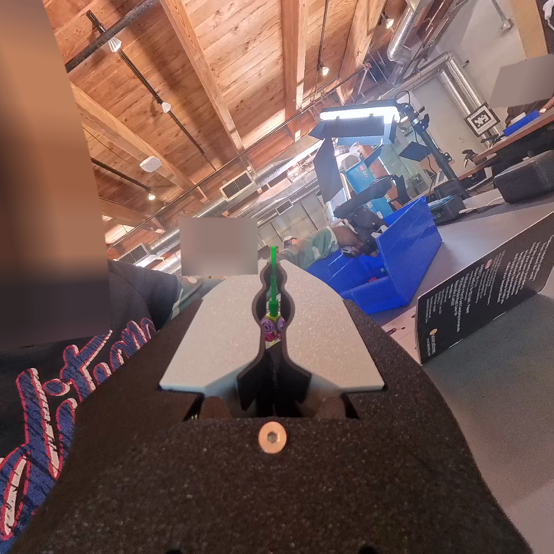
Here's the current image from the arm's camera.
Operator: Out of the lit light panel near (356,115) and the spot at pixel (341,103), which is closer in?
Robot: lit light panel near (356,115)
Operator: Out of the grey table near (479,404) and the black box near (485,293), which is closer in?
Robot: grey table
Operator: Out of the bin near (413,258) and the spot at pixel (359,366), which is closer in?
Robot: spot at pixel (359,366)
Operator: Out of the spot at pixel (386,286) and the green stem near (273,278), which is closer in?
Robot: green stem near (273,278)
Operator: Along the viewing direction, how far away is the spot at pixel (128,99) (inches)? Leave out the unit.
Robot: 106.9
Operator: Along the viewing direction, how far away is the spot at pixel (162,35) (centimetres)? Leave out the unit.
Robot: 235.2
